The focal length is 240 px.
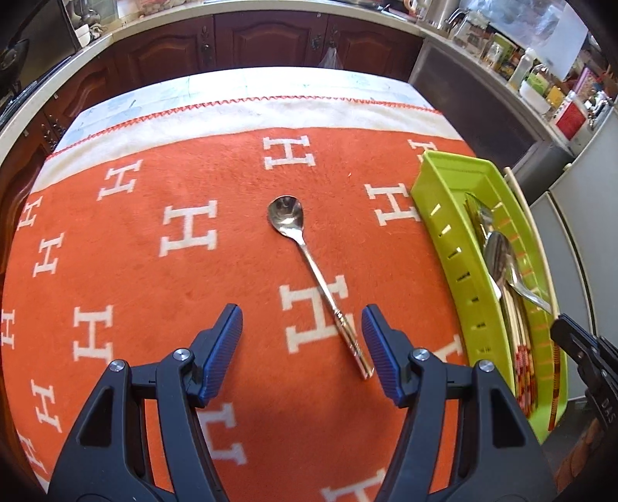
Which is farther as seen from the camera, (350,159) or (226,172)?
(350,159)

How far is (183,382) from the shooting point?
63 millimetres

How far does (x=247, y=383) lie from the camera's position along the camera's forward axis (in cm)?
12.5

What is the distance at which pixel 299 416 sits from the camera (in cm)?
11.9

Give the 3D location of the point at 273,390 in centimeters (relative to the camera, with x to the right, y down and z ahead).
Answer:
(-1.8, 9.0, 12.5)

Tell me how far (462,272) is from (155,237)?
0.785ft

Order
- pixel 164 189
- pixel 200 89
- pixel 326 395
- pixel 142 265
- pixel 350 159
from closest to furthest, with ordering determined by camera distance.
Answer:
pixel 326 395, pixel 142 265, pixel 164 189, pixel 350 159, pixel 200 89

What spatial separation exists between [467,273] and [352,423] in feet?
0.440

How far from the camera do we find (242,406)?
11.7 cm

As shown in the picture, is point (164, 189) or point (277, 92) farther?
point (277, 92)

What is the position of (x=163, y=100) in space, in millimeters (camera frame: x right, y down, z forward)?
(-200, -206, 253)

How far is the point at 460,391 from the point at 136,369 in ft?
0.406

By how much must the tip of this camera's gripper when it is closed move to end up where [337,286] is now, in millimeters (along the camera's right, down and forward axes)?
(24, -5, 30)

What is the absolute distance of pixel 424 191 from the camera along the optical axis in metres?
0.188

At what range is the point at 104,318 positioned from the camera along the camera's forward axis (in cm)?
12.5

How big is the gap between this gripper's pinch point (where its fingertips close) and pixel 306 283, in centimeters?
3.0

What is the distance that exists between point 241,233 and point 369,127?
0.200 metres

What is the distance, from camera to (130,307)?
133 millimetres

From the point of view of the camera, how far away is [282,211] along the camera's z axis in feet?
0.563

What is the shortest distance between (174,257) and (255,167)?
0.343 feet

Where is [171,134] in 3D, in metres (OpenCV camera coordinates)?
(-0.144, -0.119, 0.213)

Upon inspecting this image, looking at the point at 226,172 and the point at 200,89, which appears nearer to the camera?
the point at 226,172

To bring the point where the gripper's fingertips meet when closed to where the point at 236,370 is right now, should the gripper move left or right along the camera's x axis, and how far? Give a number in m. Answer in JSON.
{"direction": "left", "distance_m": 0.040}

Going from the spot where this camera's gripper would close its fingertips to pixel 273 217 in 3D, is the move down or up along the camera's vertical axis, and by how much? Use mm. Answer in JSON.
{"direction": "up", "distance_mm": 54}

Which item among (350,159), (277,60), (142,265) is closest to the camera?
(142,265)

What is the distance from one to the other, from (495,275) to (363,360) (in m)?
0.129

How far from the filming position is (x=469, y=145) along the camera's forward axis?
21.86 inches
